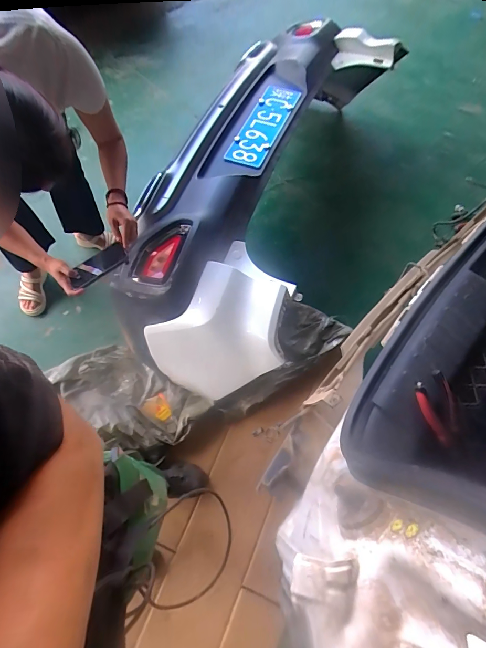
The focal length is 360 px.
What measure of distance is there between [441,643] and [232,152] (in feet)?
4.05

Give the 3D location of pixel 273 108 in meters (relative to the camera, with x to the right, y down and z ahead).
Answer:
(0.107, -0.752, 1.244)

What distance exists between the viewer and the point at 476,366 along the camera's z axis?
665mm

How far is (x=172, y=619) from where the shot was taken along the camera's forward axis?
112.5 cm

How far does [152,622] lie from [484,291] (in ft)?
4.32

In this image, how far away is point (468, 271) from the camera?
71.2 cm

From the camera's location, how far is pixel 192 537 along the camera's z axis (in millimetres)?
1227

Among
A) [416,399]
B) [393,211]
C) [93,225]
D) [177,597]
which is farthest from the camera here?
[393,211]

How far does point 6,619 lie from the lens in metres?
0.18

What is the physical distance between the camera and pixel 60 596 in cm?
19.6

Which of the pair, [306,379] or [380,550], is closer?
[380,550]

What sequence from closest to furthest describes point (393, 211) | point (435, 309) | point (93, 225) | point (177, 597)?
point (435, 309)
point (177, 597)
point (93, 225)
point (393, 211)

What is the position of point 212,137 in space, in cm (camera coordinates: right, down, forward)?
(-9.9, -60.1, 115.0)

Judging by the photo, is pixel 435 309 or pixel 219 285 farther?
pixel 219 285

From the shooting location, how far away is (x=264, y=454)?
122.8 cm

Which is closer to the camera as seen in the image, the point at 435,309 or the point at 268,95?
the point at 435,309

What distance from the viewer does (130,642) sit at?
1.08 m

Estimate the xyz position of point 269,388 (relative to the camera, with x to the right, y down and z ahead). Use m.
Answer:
(0.099, 0.242, 1.329)

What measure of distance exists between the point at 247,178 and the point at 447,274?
674 mm

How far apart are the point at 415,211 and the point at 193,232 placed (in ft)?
3.70

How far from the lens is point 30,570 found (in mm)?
198

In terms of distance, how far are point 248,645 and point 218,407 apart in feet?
2.36

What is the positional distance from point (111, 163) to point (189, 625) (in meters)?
1.44
